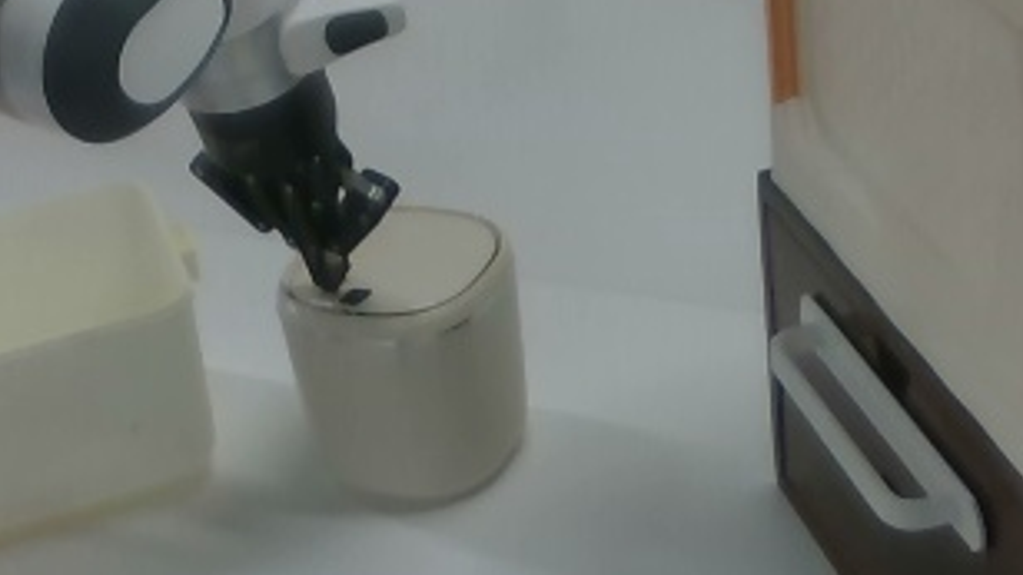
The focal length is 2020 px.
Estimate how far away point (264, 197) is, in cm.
110.2
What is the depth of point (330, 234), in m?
1.12
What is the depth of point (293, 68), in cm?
99.5
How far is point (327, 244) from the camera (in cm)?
113.1
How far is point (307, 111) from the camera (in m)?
1.03
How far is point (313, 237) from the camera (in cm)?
112.1
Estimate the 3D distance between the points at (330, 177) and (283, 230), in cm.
7.6
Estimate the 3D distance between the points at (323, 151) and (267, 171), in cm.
3.2
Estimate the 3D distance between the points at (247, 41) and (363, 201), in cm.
13.7
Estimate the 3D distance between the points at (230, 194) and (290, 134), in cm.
10.7
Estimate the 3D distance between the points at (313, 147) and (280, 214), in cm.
7.5
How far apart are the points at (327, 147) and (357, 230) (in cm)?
5.6
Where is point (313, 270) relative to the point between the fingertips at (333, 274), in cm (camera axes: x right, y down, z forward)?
-1.0, -0.1, -1.7
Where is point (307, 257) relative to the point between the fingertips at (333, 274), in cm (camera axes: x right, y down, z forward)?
-1.3, -0.8, -2.7
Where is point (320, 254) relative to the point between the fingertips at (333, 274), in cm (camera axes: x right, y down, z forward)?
-0.5, -1.0, -3.2
